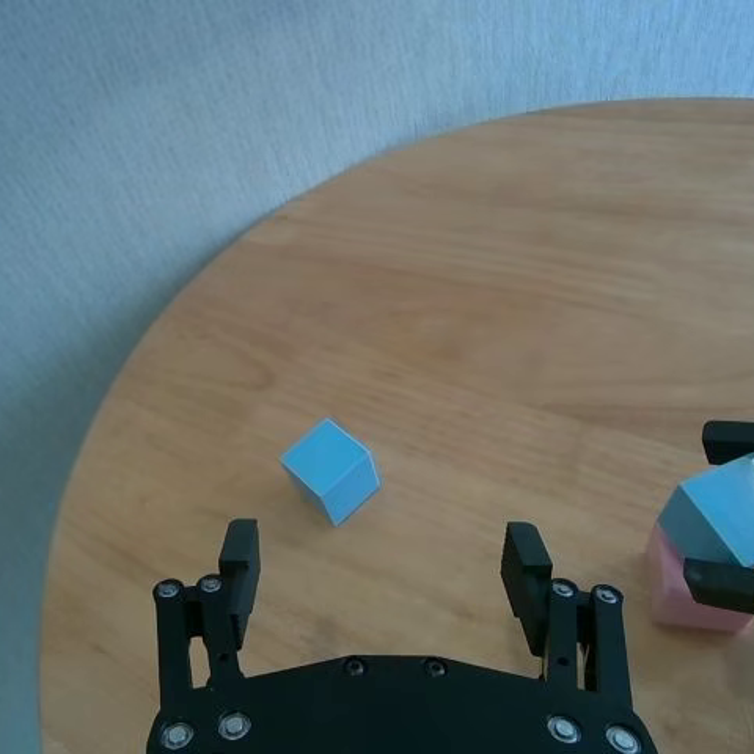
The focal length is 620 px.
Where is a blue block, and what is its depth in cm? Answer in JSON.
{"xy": [330, 467], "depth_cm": 27.4}
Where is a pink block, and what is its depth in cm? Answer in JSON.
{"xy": [673, 605], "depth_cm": 21.8}
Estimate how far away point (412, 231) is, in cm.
41.8
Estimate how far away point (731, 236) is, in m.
0.351
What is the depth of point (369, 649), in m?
0.249
